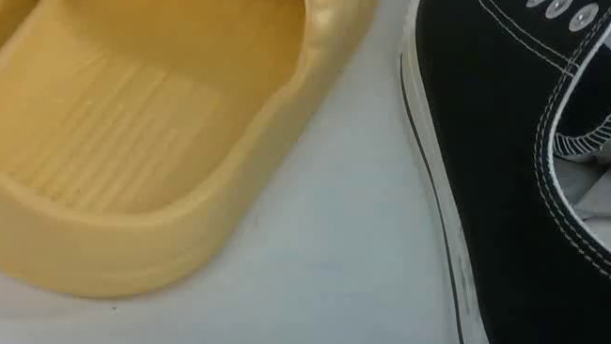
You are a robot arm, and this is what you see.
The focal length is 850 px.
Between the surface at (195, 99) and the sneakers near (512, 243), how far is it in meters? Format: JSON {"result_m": 0.122}
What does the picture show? A yellow slipper and a black sneaker with white stitching sit on a pale surface.
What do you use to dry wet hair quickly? A hair dryer
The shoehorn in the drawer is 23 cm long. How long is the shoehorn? The shoehorn is 23 cm long.
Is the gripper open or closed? Can't tell; no gripper visible
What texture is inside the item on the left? Parallel raised ridges
